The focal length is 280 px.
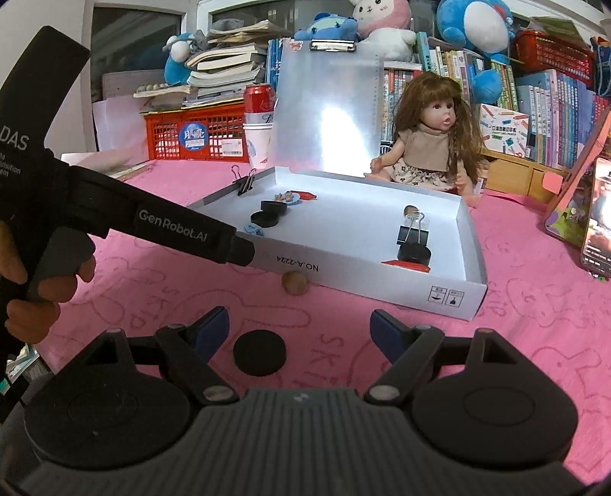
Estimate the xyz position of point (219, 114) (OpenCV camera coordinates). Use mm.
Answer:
(-205, -317, 633)

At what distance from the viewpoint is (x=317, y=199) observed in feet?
1.345

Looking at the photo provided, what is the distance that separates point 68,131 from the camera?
48.8cm

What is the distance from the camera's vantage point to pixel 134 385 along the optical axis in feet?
0.171

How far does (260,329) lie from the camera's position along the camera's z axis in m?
0.186

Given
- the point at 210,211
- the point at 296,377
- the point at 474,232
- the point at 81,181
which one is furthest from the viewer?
the point at 210,211

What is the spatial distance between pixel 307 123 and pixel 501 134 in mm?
419

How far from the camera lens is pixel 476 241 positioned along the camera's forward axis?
24.6cm

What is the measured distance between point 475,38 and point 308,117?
44.6cm

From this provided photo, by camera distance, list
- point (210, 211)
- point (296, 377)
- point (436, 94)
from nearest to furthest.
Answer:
point (296, 377) → point (210, 211) → point (436, 94)

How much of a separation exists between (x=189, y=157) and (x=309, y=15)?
1.881 feet

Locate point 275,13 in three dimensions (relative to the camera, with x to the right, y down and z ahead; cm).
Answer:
(-8.5, -73.9, 69.5)

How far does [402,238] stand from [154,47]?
37.14 inches

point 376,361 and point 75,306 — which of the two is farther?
point 75,306

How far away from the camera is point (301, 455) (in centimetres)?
3.9

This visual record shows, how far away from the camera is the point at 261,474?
3.4 centimetres

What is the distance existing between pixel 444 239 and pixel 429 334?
26.4cm

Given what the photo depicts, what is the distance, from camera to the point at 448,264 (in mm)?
268

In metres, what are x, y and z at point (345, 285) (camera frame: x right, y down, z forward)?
(0.035, 0.035, 0.228)

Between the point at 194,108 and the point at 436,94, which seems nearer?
the point at 436,94

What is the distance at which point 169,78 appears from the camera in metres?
0.659

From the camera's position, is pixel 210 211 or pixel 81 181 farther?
pixel 210 211

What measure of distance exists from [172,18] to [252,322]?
105.3 cm
